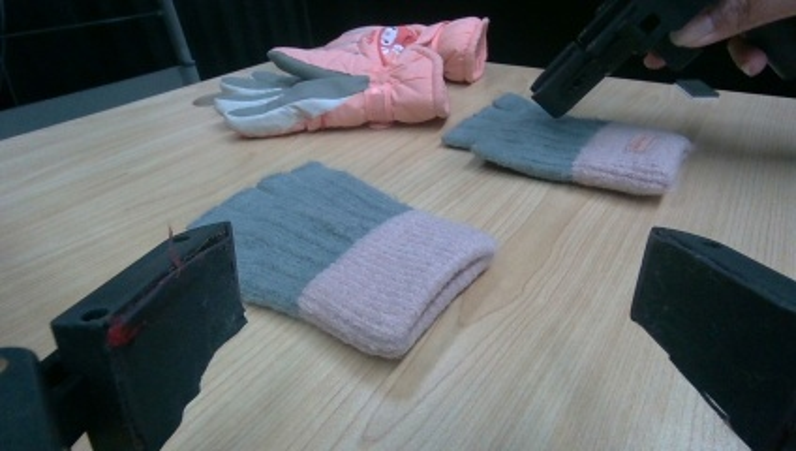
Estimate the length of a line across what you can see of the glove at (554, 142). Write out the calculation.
True span: about 14.6 cm
Endpoints: (463, 120), (674, 172)
Span in the image = sqrt((674 - 463)^2 + (172 - 120)^2) = 217 px
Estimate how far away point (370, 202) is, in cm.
22.7
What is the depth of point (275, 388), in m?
0.149
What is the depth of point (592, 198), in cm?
24.0
